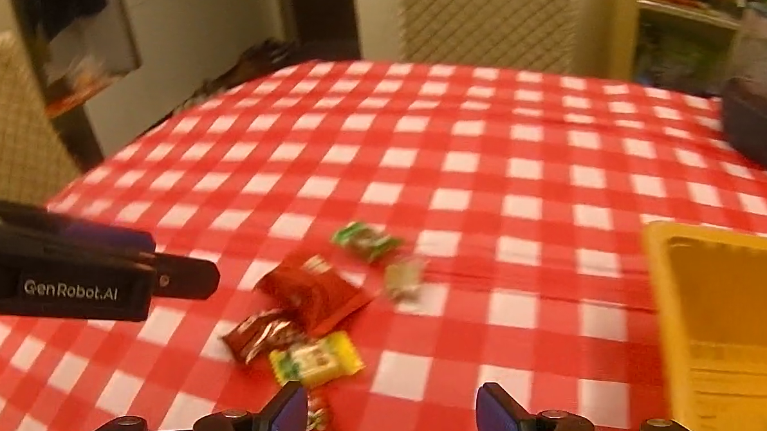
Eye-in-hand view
If the robot picked up the orange plastic bin seen at <675, 321>, it would carry it to the yellow-green packet by moving it to the left in the frame.
compared to the dark red wrapper, the orange plastic bin seen at <675, 321> is more to the right in this shot.
the depth move for the dark red wrapper to reach the orange plastic bin seen at <675, 321>, relative to the camera, is closer
